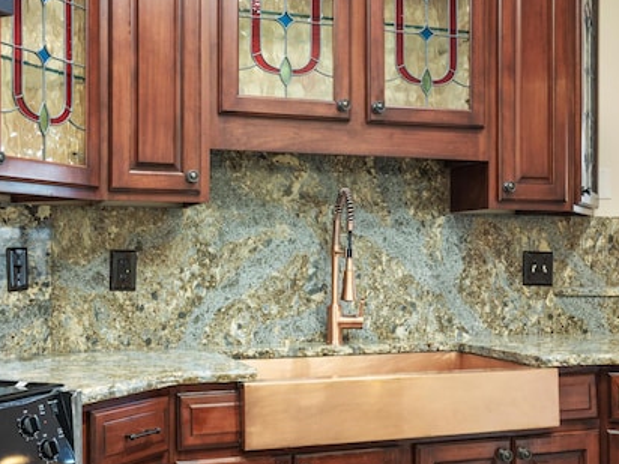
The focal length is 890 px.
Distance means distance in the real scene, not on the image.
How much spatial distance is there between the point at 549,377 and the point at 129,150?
1307mm

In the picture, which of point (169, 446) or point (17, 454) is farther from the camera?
point (169, 446)

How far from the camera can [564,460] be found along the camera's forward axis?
8.18 feet

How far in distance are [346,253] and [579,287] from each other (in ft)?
3.05

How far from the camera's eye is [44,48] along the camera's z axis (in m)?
2.22

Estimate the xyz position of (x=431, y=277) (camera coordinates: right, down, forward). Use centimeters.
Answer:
(43, 16, 309)

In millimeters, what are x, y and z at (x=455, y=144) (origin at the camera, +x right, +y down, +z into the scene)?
(460, -273, 2802)

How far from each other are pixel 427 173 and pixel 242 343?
0.87 metres

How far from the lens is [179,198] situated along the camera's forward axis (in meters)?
2.49

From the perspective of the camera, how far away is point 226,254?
288 cm

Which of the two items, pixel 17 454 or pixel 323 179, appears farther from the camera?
pixel 323 179

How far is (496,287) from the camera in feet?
10.4

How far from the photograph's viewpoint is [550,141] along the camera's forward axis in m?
2.87

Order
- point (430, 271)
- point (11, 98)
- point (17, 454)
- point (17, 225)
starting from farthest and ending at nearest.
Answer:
point (430, 271)
point (17, 225)
point (11, 98)
point (17, 454)

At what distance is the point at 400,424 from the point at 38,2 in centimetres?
140

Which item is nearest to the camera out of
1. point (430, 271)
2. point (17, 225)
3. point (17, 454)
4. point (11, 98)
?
point (17, 454)

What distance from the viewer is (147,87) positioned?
7.96 feet

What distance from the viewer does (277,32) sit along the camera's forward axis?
2.64 metres

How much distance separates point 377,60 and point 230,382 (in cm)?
110

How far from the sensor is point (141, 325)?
2.77 m

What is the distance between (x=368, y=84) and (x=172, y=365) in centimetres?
103

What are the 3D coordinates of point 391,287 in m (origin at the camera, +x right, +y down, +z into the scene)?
(0.28, 0.19, 3.05)

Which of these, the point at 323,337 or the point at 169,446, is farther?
the point at 323,337
